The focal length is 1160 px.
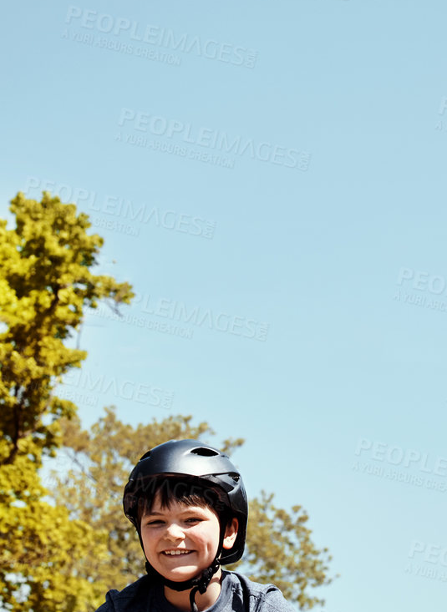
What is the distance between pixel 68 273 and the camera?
20.6 metres

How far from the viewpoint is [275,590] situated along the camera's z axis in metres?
4.04

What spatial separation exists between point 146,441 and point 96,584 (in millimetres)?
7766

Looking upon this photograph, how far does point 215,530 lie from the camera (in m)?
4.00

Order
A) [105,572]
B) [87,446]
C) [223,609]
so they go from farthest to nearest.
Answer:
[87,446] > [105,572] > [223,609]

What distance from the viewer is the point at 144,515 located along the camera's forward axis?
13.4 ft

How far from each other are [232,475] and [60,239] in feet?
57.9

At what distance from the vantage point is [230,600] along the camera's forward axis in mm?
4041

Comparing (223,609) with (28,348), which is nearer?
(223,609)

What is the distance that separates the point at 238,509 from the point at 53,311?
16551 millimetres

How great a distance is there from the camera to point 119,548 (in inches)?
1032

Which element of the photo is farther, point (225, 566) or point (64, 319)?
point (64, 319)

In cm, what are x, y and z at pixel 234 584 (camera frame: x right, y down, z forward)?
(4, 99, 410)

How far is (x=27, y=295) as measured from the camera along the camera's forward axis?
66.7 ft

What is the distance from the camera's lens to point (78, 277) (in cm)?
2081

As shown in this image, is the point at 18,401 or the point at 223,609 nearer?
the point at 223,609

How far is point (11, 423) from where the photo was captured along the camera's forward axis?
19.4 meters

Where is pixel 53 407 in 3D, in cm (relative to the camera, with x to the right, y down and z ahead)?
(-288, 174, 2004)

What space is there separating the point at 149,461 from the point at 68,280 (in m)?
16.8

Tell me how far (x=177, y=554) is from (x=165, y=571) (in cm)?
7

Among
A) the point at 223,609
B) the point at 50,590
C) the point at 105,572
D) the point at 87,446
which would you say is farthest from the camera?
the point at 87,446

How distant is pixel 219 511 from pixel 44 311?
53.9 ft

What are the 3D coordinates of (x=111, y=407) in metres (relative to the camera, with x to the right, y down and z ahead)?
(-2.74, 2.52, 28.79)
